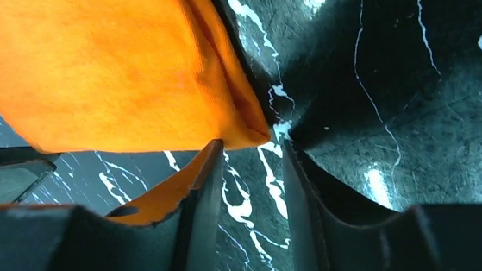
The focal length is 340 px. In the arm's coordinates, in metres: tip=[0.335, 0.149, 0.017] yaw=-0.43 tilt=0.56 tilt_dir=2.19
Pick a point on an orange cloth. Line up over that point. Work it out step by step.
Orange cloth: at (106, 53)
Going straight down, the gripper lands at: (253, 145)
Offset right in the image ≈ -0.077 m
Offset up in the image ≈ 0.031 m
Image right, in the arm's axes = (cos(yaw), sin(yaw)) = (cos(-0.43), sin(-0.43)) = (0.909, -0.417)
Image up, in the arm's axes = (-sin(yaw), cos(yaw)) = (0.417, 0.909)
Move = offset right × image right + offset up × image up = -0.077 × (0.909, -0.417) + 0.031 × (0.417, 0.909) = (-0.057, 0.060) m
Goal = tip + move = (0.335, 0.149) + (-0.057, 0.060) = (0.278, 0.209) m
Length of the move = √((-0.057)² + 0.060²) = 0.083 m
Lined up before moving (within 0.02 m)? 0.083 ≥ 0.02, so no
